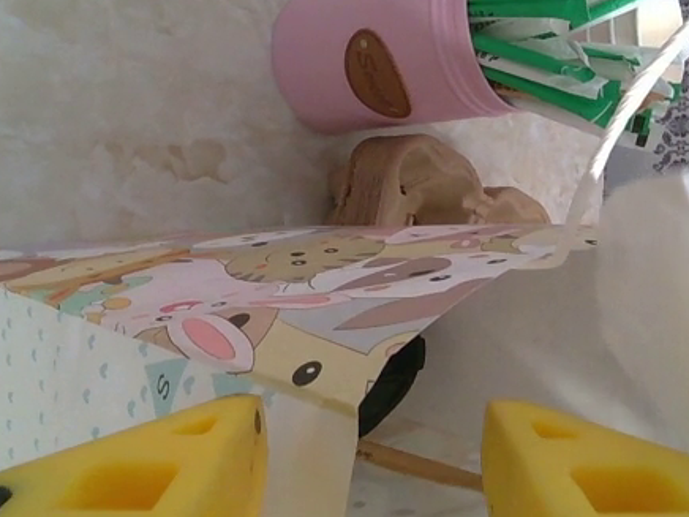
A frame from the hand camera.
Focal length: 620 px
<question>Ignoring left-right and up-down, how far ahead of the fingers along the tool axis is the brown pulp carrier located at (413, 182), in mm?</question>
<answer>306mm</answer>
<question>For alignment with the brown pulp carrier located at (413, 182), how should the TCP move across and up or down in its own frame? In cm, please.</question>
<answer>Right: 2.5cm / down: 9.9cm</answer>
